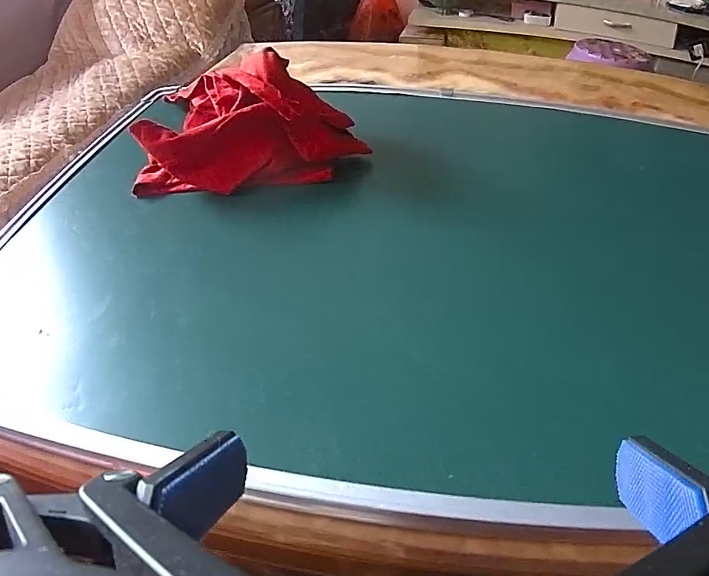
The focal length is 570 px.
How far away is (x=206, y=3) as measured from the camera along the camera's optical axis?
1372 mm

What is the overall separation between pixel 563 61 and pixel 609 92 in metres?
0.147

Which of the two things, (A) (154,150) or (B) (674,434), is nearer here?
(B) (674,434)

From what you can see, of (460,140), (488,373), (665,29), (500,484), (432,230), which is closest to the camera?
(500,484)

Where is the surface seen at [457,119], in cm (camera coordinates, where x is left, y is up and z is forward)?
(-12.0, 20.5, 67.2)

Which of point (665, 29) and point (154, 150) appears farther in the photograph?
point (665, 29)

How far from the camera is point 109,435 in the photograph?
0.345 metres

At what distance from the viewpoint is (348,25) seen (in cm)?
217.8

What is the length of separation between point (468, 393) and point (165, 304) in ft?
0.796

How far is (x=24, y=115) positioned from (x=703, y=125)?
4.348 feet

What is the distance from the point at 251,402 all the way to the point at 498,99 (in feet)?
1.768

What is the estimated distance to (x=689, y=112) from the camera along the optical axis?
74.1 centimetres

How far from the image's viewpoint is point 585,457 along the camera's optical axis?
31.4 cm

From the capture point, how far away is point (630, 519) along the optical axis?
10.78 inches

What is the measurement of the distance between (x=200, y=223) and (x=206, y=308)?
4.70 inches

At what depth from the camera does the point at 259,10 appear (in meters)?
1.623

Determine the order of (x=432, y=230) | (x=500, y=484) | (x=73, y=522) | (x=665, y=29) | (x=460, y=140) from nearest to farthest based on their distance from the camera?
(x=73, y=522) < (x=500, y=484) < (x=432, y=230) < (x=460, y=140) < (x=665, y=29)

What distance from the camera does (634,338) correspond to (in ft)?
1.266

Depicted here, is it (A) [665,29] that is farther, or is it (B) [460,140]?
(A) [665,29]

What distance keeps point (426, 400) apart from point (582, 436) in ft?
0.329

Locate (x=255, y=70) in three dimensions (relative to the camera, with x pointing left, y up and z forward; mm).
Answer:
(103, 218, 550)

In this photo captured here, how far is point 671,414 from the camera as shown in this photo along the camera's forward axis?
0.332 meters

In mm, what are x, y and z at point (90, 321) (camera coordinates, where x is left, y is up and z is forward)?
(213, -25, 431)
